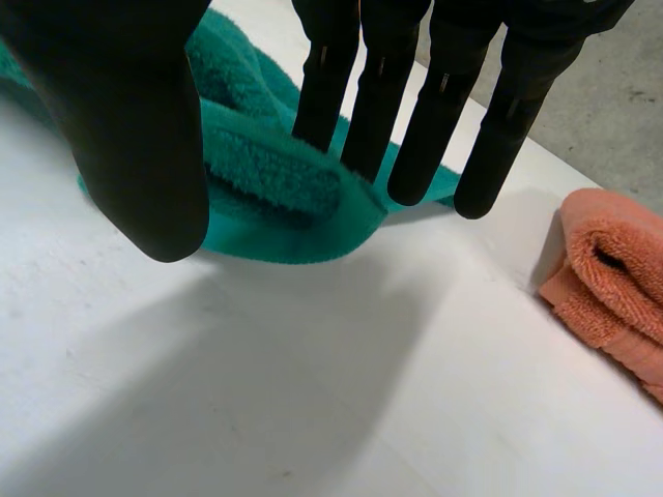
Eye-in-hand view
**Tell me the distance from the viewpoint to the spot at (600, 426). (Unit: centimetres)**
It's roughly 19.1 centimetres from the lens.

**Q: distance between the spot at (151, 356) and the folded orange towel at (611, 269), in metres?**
Roughly 0.218 metres in a straight line.

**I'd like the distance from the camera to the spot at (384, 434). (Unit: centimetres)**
Estimated at 14.2 centimetres.

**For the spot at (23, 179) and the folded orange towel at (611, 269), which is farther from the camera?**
the folded orange towel at (611, 269)

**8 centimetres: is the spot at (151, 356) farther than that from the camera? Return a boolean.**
true

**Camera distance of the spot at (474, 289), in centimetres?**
Depth: 23.1 centimetres.

